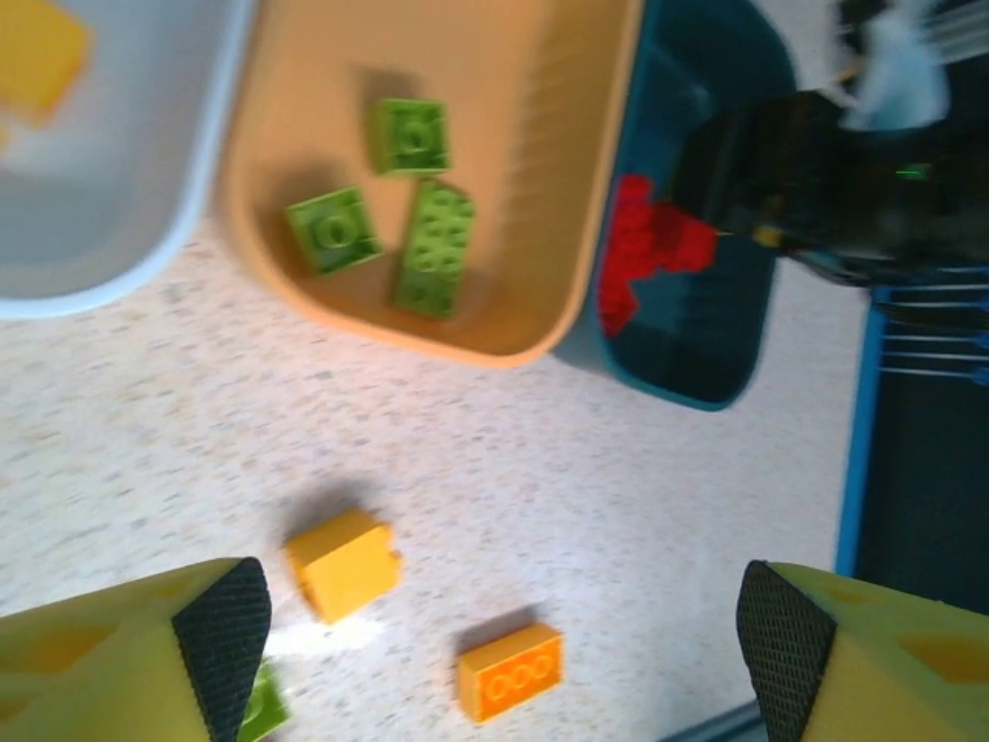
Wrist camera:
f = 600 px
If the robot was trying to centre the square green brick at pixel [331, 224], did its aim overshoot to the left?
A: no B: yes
A: no
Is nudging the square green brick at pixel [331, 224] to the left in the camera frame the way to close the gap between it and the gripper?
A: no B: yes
A: no
